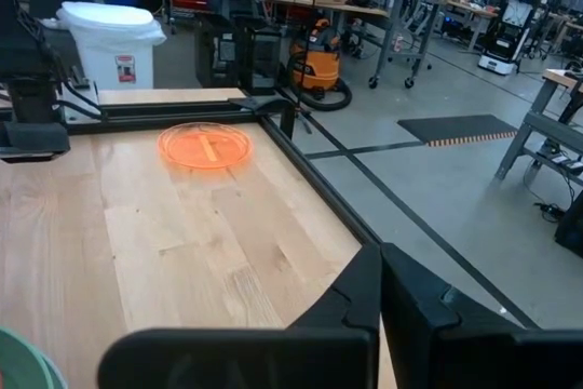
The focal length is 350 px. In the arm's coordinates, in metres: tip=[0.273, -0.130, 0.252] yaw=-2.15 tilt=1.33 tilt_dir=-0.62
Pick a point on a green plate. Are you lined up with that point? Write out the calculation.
Green plate: pixel (21, 362)
Where the gripper would land, going straight down: below the image
Offset right in the image ≈ -0.215 m
Offset up in the image ≈ 0.065 m
Image right, in the arm's axes = (cos(yaw), sin(yaw)) = (cos(-2.15), sin(-2.15)) = (-0.547, -0.837)
Image up, in the arm's axes = (-sin(yaw), cos(yaw)) = (0.837, -0.547)
Move = offset right × image right + offset up × image up = -0.215 × (-0.547, -0.837) + 0.065 × (0.837, -0.547) = (0.172, 0.144) m
New position = tip + move = (0.273, -0.130) + (0.172, 0.144) = (0.445, 0.014) m
Distance to move = √(0.172² + 0.144²) = 0.224 m
Lined up (within 0.02 m)? 0.224 ≥ 0.02, so no
